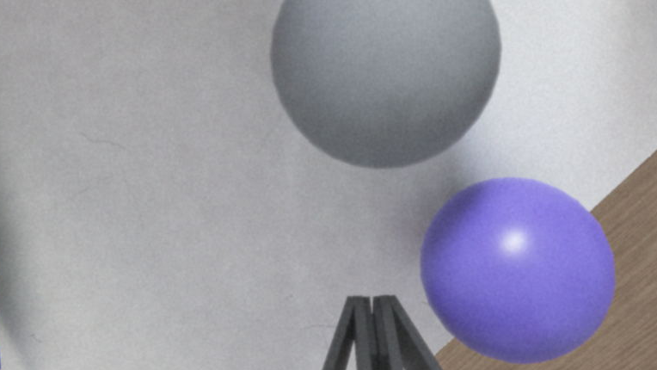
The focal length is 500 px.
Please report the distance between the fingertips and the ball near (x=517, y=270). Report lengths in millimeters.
43 mm
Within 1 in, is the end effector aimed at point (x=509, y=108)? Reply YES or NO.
NO
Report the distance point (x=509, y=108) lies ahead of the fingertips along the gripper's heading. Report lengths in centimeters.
1.9 cm
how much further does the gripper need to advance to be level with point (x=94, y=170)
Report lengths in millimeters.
17 mm
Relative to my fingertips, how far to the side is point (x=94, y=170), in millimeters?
left 71 mm
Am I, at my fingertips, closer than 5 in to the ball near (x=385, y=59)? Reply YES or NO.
YES
